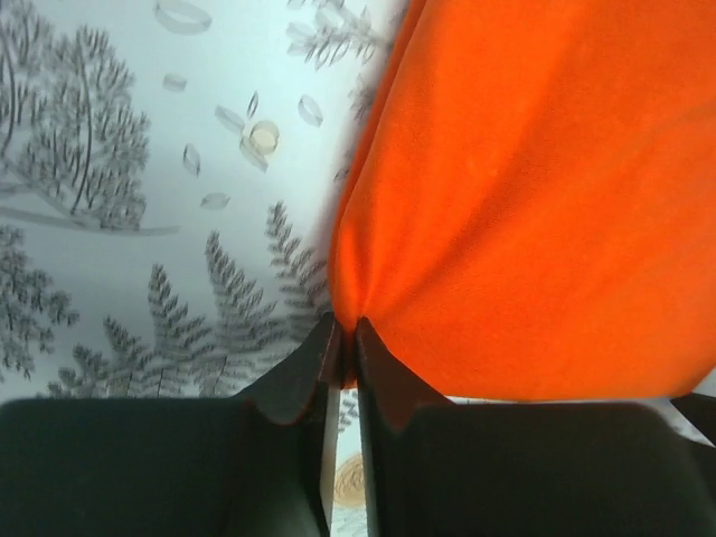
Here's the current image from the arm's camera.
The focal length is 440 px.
Operator: Point to an orange cloth. Answer None if you can't see it.
Robot: column 526, row 201
Operator: What distance separates the spot at pixel column 473, row 138 from the camera? Tell me briefly.
Robot: Looks like 12.9 cm.
